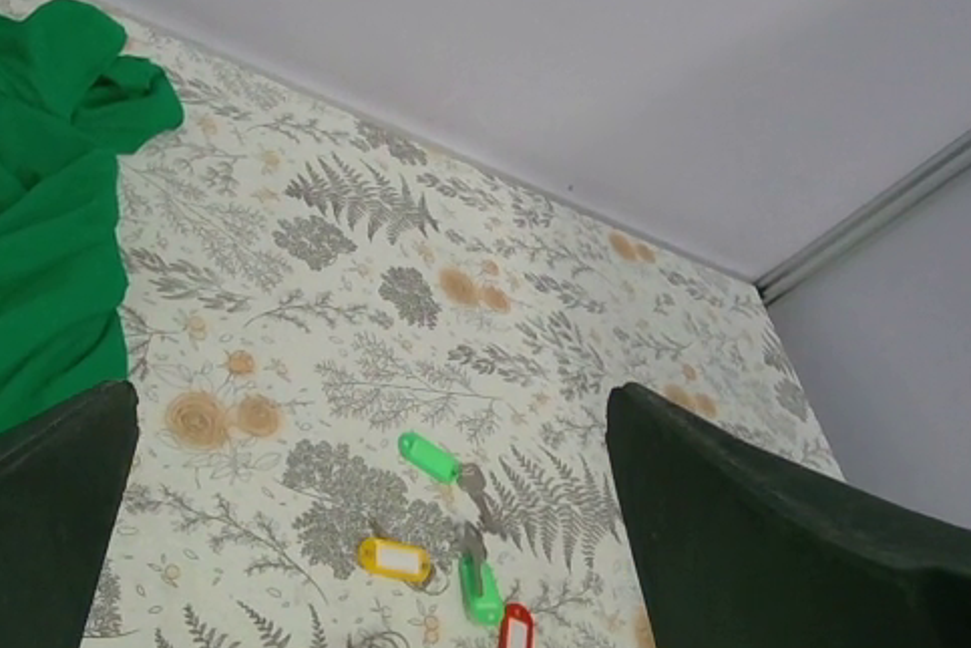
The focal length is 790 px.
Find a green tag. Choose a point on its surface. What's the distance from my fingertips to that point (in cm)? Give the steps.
Where the fingertips would meet: at (367, 400), depth ≈ 14.9 cm
Green tag: at (431, 457), depth ≈ 54.2 cm
Ahead = object depth - fingertip depth = 54.2 - 14.9 = 39.3 cm
Right of the fingertips ≈ 3.4 cm
Down from the fingertips ≈ 8.9 cm
Straight-line distance = √(ahead² + right² + down²) = √(39.3² + 3.4² + 8.9²) = 40.4 cm
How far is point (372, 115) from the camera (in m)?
0.780
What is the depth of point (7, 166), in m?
0.451
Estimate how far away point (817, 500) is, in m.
0.091
